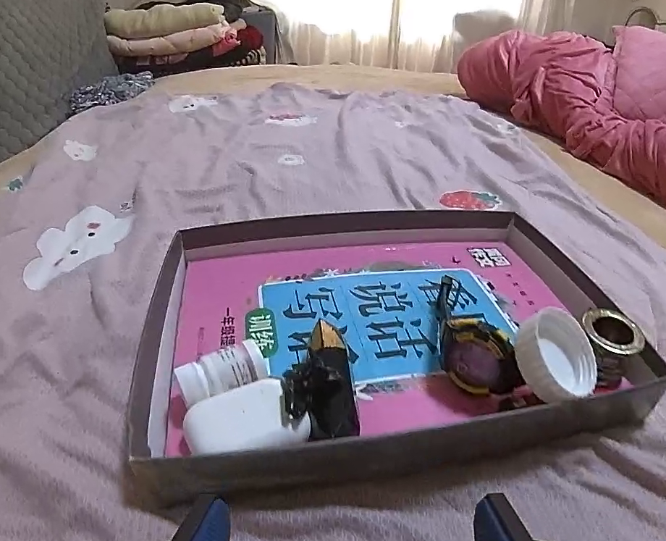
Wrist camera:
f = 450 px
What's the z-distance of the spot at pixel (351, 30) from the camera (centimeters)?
~258.2 centimeters
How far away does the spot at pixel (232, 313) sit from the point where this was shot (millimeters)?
~300 millimeters
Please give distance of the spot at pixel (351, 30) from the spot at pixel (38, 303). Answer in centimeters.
~279.0 centimeters
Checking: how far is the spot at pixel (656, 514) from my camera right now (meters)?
~0.169 meters
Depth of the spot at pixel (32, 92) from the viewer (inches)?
~37.5 inches
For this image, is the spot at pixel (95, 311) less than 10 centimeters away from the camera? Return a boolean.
false
